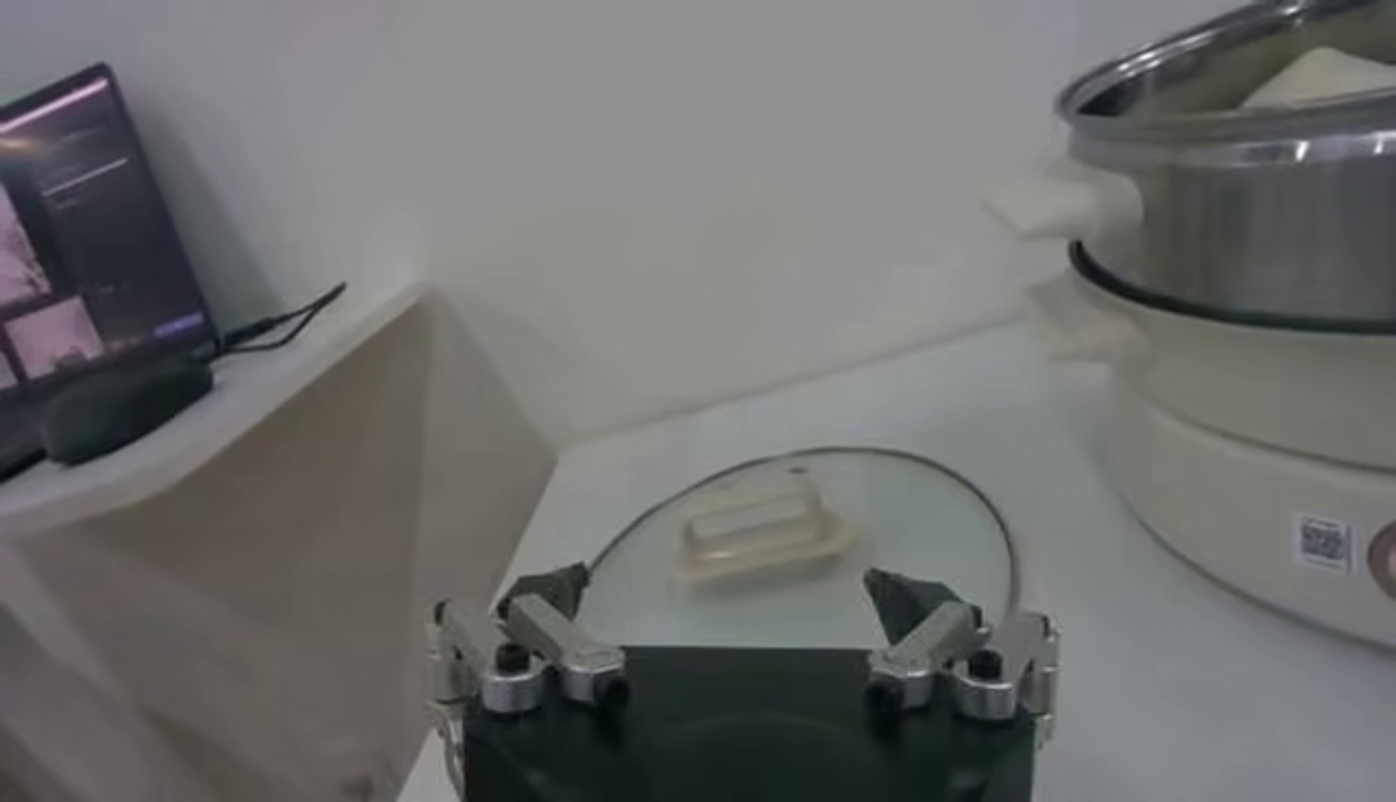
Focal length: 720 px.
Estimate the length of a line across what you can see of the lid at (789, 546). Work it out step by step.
True size ≈ 27.4 cm
Edge pixels: (611, 543), (1010, 550)
Apparent size = √((1010 - 611)² + (550 - 543)²) = 399 px
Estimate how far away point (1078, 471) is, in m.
0.438
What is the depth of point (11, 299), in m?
0.661
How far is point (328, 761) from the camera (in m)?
0.974
